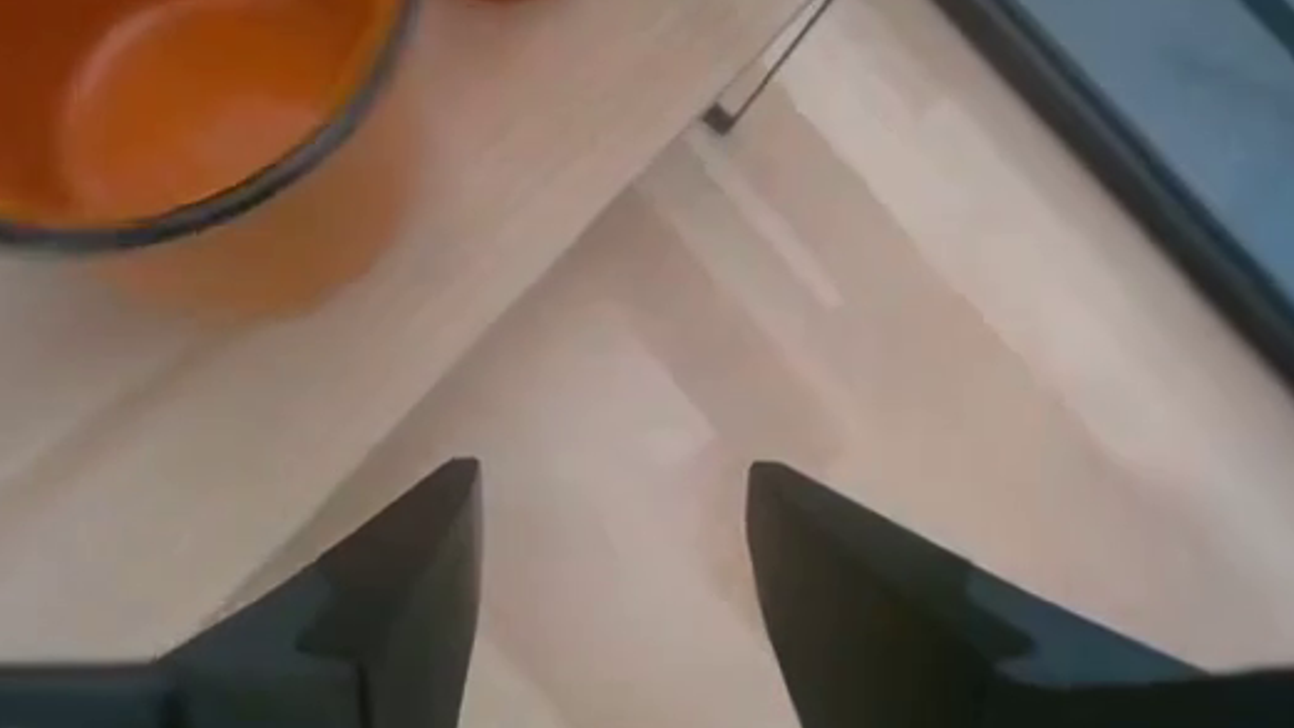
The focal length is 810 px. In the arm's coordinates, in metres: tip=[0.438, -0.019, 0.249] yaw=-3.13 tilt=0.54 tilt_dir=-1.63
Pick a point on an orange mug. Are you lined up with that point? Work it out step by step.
Orange mug: pixel (85, 75)
Where the gripper would land: (552, 514)
Error right in the image ≈ -0.127 m
Error up in the image ≈ 0.109 m
Image right, in the arm's axes = (cos(yaw), sin(yaw)) = (cos(-3.13), sin(-3.13)) = (-1.000, -0.012)
Image up, in the arm's axes = (-sin(yaw), cos(yaw)) = (0.012, -1.000)
Move = error right × image right + error up × image up = -0.127 × (-1.000, -0.012) + 0.109 × (0.012, -1.000) = (0.128, -0.107) m
Goal = tip + move = (0.438, -0.019) + (0.128, -0.107) = (0.566, -0.126) m
Distance to move = √(0.128² + (-0.107)²) = 0.167 m
Lined up (within 0.02 m)? 0.167 ≥ 0.02, so no
